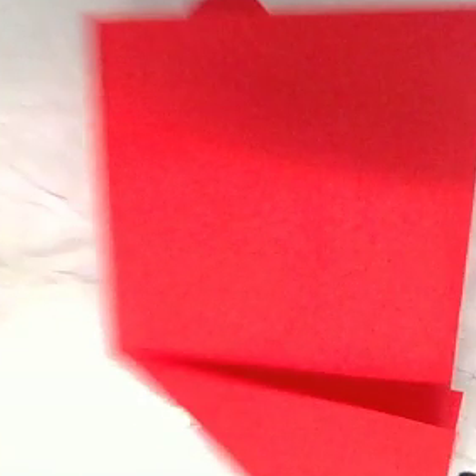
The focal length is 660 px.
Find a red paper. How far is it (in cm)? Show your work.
Location: (288, 155)
Edges: (111, 285), (456, 316)
Size in the image = sqrt((456 - 111)**2 + (316 - 285)**2) = 346 px
Real size ~ 9.9 cm
Distance = focal length * real size / size in the image = 660 * 9.9 / 346 = 18.9 cm
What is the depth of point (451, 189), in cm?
17.7
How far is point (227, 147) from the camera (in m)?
0.18
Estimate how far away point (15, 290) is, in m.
0.20
